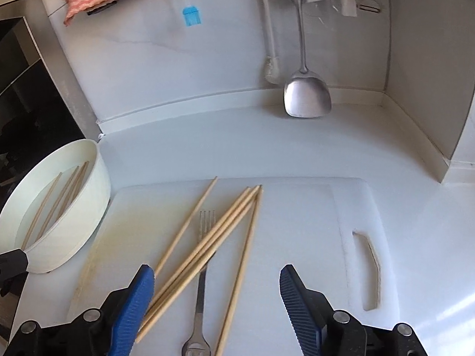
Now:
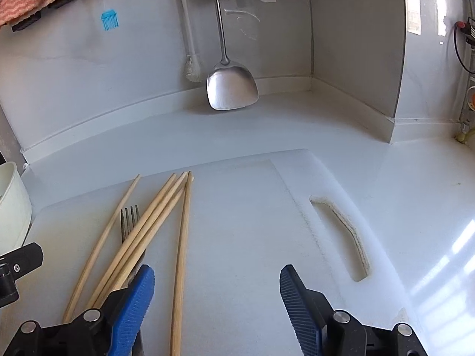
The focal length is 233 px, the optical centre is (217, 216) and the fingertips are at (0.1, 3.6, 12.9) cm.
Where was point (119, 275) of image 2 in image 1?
[194, 268]
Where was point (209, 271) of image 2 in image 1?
[262, 276]
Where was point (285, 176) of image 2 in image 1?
[339, 204]
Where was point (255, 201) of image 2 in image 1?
[309, 224]
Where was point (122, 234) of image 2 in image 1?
[199, 232]
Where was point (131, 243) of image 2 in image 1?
[206, 242]
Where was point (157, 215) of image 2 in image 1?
[230, 222]
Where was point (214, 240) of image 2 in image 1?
[271, 252]
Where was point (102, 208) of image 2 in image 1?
[182, 202]
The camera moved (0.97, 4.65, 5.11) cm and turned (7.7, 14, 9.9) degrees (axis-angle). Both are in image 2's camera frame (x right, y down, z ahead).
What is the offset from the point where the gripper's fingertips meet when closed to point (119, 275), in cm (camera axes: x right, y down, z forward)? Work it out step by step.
Same point in image 1: (194, 268)
Lens distortion: too large to triangulate
Depth by eye ≈ 16.9 cm
Right of the camera ≈ -7.7 cm
Down from the camera ≈ 4.7 cm
Offset = (right, down, depth) - fingertips = (-7.7, 4.7, 16.9) - (0.1, 3.6, 12.9) = (-7.8, 1.1, 4.0) cm
Between the fingers? no
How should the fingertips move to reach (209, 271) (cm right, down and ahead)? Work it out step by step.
Same point in image 1: (262, 276)
Lens distortion: small
Without the rotation = (262, 276) rotated by (-7.7, -14, -9.9) degrees = (218, 305)
Parallax in y = 305 - 271 = 34 px
Pixels from centre = 305 - 216 = 89 px
Depth = (focal length * move down - pixels from centre * move ahead) / parallax = (233 * 4.65 - 89 * 5.11) / 34 = (1083.45 - 454.79) / 34 = 628.66 / 34 = 18.5 cm
Right of the camera = (x - centre x) * depth / focal length = (209 - 217) * 18.5 / 233 = -0.6 cm
Down from the camera = (y - centre y) * depth / focal length = (271 - 216) * 18.5 / 233 = 4.4 cm
Offset = (right, down, depth) - fingertips = (-0.6, 4.4, 18.5) - (0.1, 3.6, 12.9) = (-0.7, 0.8, 5.6) cm
Between the fingers? no
